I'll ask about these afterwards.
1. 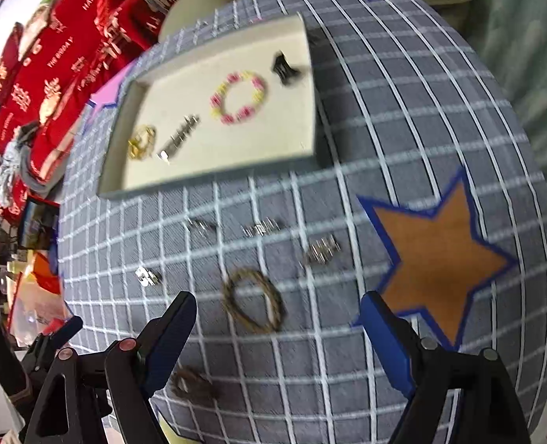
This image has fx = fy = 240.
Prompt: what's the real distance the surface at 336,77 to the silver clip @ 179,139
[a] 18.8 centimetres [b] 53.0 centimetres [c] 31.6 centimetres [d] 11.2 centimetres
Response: a

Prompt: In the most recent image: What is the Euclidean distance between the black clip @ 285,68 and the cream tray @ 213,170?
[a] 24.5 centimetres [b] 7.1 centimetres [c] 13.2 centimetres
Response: c

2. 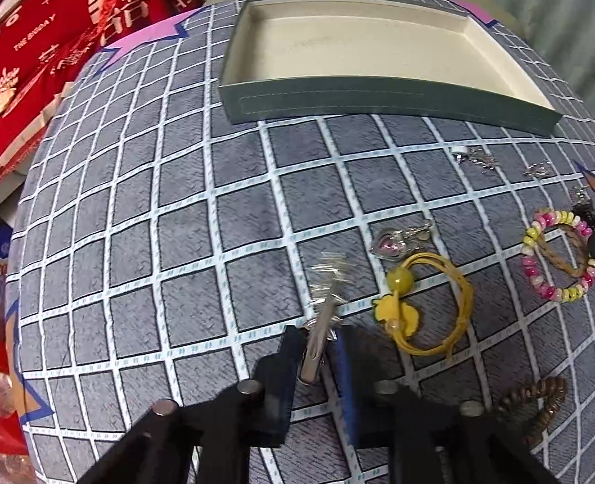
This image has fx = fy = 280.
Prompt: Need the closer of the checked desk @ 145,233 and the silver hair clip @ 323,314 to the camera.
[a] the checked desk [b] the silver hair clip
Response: b

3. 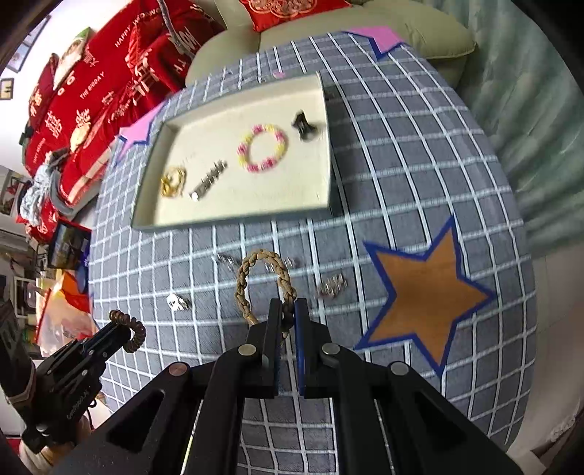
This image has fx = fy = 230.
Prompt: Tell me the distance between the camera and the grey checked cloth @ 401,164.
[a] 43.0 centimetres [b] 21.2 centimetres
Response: b

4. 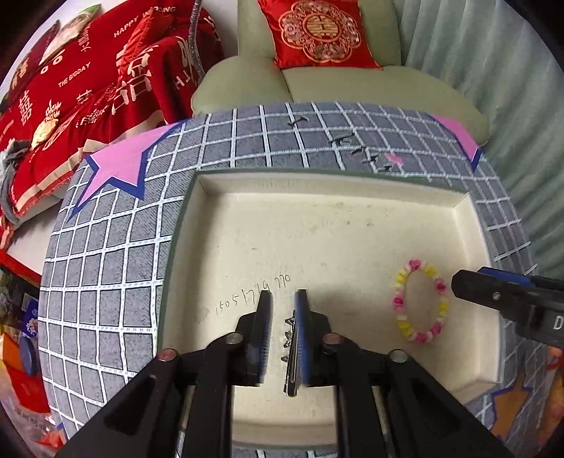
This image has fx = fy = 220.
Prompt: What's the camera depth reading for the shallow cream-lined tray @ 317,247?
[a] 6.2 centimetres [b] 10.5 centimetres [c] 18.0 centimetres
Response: c

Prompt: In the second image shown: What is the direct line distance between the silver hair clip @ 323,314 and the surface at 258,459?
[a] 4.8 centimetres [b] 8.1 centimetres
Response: b

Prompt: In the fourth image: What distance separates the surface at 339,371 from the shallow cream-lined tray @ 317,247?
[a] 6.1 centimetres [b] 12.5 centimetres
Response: b

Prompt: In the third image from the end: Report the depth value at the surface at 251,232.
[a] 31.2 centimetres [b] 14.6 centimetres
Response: b

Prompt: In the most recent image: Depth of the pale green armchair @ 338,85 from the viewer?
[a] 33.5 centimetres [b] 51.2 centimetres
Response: b

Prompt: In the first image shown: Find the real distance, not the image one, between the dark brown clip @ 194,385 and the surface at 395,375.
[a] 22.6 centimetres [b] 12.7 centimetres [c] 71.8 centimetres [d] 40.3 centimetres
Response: a

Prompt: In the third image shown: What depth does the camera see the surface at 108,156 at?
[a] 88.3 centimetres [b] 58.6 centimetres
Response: a

